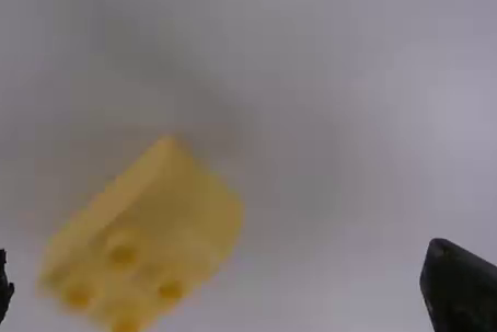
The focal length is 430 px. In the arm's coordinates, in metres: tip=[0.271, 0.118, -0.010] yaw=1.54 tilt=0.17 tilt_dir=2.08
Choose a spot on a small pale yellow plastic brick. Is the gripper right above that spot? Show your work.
Small pale yellow plastic brick: pixel (160, 230)
Where the gripper would land: (206, 229)
Offset right in the picture ≈ -0.011 m
Offset up in the picture ≈ 0.004 m
Picture right, in the arm's axes = (cos(yaw), sin(yaw)) = (cos(1.54), sin(1.54)) = (0.031, 1.000)
Picture up, in the arm's axes = (-sin(yaw), cos(yaw)) = (-1.000, 0.031)
Move = offset right × picture right + offset up × picture up = -0.011 × (0.031, 1.000) + 0.004 × (-1.000, 0.031) = (-0.004, -0.011) m
Target = tip + move = (0.271, 0.118) + (-0.004, -0.011) = (0.267, 0.107) m
Distance to move = √((-0.004)² + (-0.011)²) = 0.012 m
Lined up (within 0.02 m)? 0.012 < 0.02, so yes
